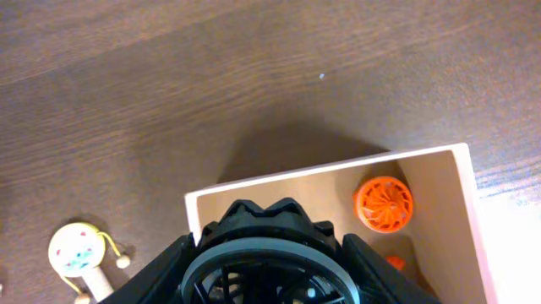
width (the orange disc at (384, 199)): 5.4 cm.
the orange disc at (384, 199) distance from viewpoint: 25.0 cm.
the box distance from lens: 22.7 cm.
